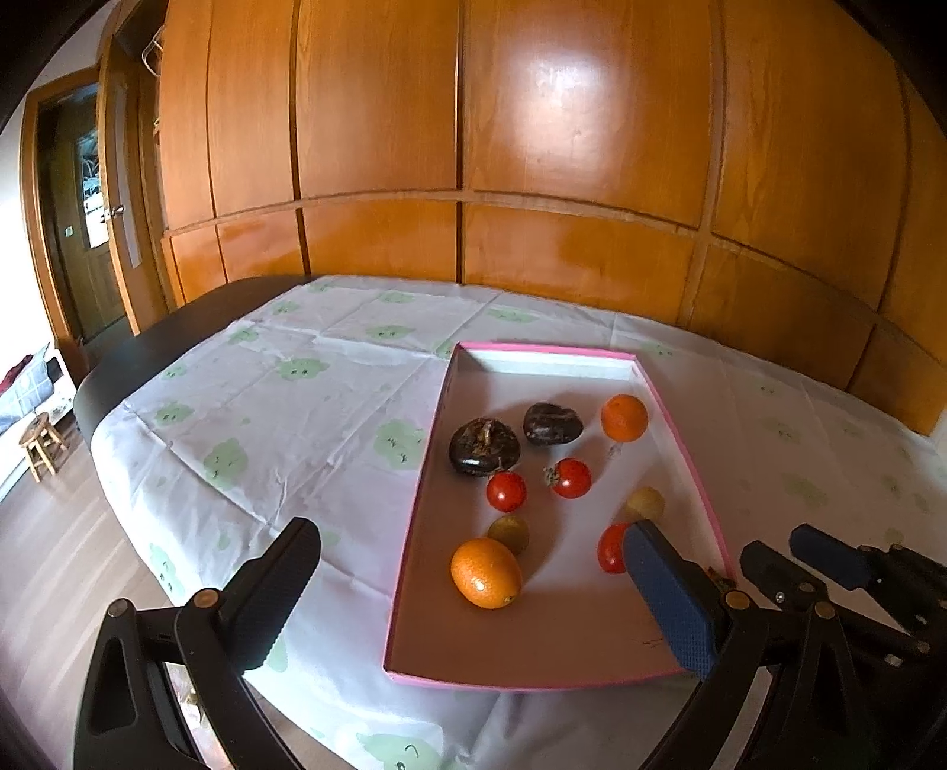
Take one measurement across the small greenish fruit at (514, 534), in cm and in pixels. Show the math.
Real size: about 2.4 cm
Edge pixels: (493, 521), (528, 543)
Size in the image = sqrt((528 - 493)^2 + (543 - 521)^2) = 41 px
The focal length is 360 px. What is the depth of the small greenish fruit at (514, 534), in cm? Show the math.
Depth = focal length * real size / size in the image = 360 * 2.4 / 41 = 21.1 cm
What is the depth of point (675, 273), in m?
0.454
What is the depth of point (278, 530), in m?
0.211
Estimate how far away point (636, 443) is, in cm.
28.0
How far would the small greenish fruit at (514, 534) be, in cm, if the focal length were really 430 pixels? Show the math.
Depth = focal length * real size / size in the image = 430 * 2.4 / 41 = 25.2 cm
